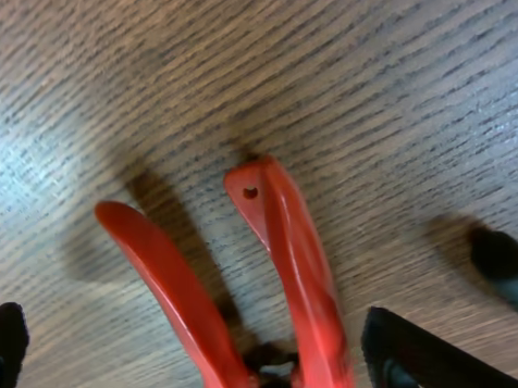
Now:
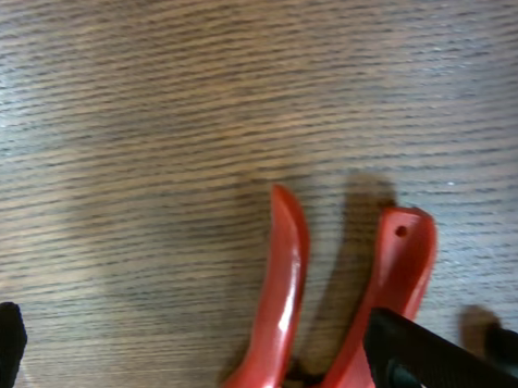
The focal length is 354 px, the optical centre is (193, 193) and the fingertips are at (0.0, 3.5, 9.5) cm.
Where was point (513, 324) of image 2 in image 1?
[498, 221]
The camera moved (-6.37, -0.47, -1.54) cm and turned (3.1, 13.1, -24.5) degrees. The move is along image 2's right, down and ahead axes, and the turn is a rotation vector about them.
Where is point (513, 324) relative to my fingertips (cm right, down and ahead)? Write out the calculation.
Match in image 1: (498, 221)
Lens distortion: small
With the camera's turn undone = (498, 221) rotated by (-3.1, -13.1, 24.5) degrees = (347, 328)
Shift in x = 347 - 513 = -166 px
Pixels from centre = 347 - 193 = 154 px
Depth = (focal length · move right - pixels from centre · move ahead) / shift = (354 · (-6.37) - 154 · (-1.54)) / (-166) = (-2254.98 - (-237.16)) / (-166) = -2017.82 / (-166) = 12.2 cm
Right of the camera = (x - centre x) · depth / focal length = (513 - 193) · 12.2 / 354 = 11.0 cm
Down from the camera = (y - centre y) · depth / focal length = (324 - 193) · 12.2 / 354 = 4.5 cm
From the fingertips = (right, down, depth) - fingertips = (11.0, 4.5, 12.2) - (0.0, 3.5, 9.5) = (11.0, 1.0, 2.7) cm
If I closed now, would that point be between the fingertips? no
